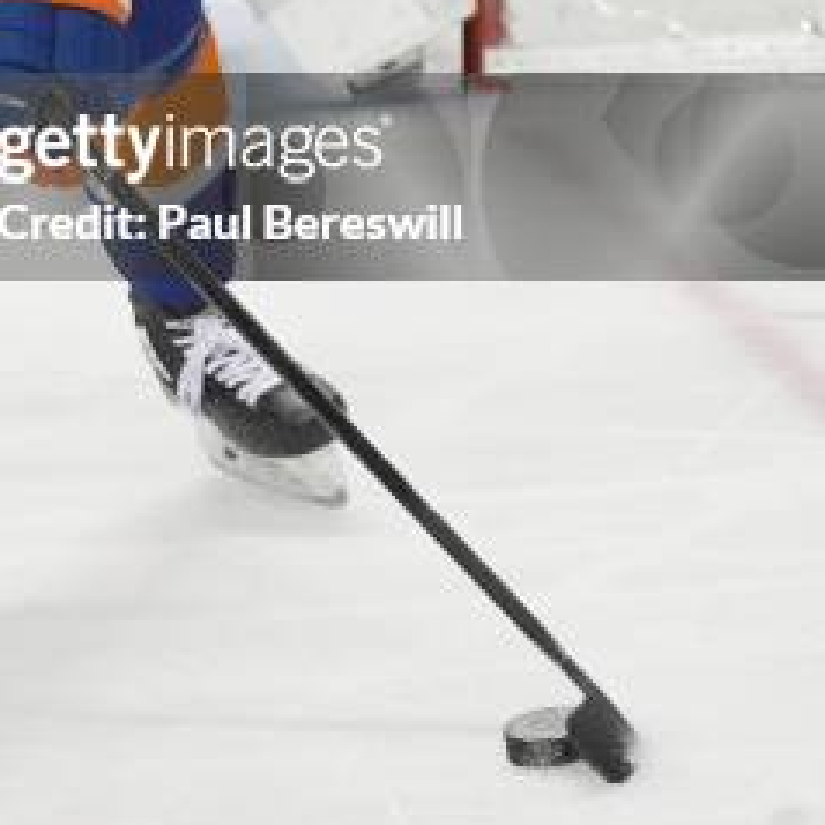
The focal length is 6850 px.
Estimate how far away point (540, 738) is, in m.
3.826
